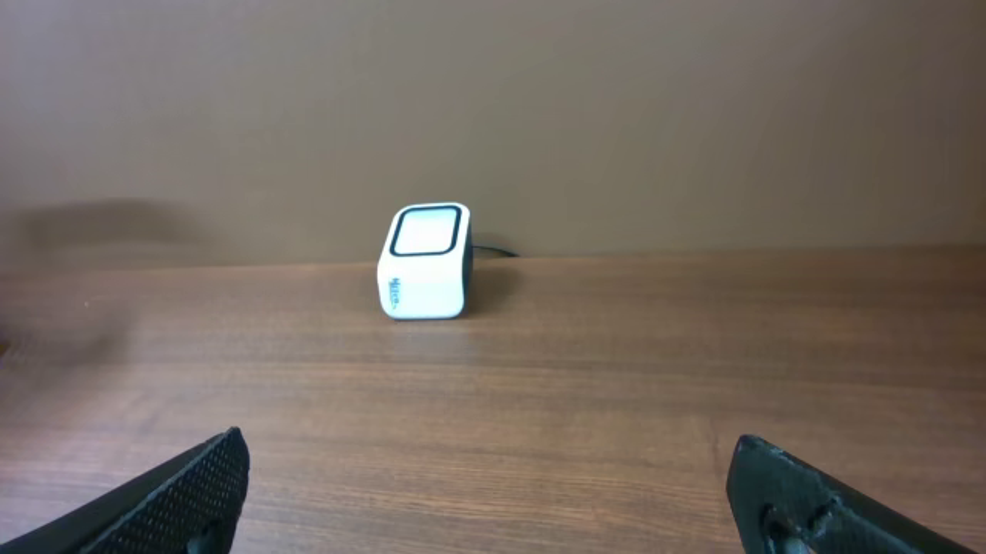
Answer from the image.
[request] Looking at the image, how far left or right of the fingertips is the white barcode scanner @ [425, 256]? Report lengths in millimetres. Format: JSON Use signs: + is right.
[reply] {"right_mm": -67}
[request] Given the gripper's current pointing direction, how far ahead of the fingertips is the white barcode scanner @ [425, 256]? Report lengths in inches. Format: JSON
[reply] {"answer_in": 16}
